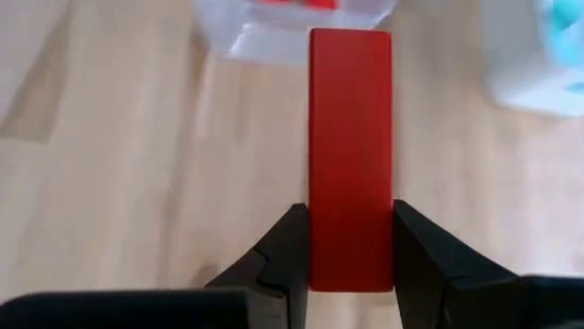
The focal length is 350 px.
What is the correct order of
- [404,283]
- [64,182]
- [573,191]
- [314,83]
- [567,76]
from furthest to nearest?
1. [573,191]
2. [567,76]
3. [64,182]
4. [314,83]
5. [404,283]

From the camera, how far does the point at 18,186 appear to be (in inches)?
9.37

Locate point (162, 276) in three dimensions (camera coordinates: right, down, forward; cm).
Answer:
(-8.8, 7.6, 24.1)

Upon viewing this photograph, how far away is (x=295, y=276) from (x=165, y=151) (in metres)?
0.215

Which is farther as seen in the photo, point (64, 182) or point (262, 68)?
point (262, 68)

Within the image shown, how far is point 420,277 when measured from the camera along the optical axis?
67 millimetres

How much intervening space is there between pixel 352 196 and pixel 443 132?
250mm

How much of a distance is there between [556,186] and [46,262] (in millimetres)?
429

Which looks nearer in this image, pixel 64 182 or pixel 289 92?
pixel 64 182

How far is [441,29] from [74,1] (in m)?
0.328

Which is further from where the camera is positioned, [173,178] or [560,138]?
[560,138]

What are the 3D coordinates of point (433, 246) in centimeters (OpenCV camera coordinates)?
(3.1, 1.8, 7.3)

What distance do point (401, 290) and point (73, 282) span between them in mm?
230

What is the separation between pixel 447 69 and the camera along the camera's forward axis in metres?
0.327

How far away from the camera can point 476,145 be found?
0.313 m

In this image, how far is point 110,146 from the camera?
0.255 meters

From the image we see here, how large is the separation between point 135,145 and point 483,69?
0.330 meters

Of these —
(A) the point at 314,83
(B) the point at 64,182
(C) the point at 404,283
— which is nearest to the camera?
(C) the point at 404,283

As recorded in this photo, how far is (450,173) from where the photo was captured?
301 mm

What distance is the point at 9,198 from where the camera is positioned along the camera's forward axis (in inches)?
9.28

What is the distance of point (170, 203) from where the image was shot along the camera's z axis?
0.253 m

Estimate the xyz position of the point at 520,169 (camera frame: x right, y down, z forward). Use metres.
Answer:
(0.220, 0.005, 0.316)

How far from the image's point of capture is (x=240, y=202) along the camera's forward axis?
0.262 m
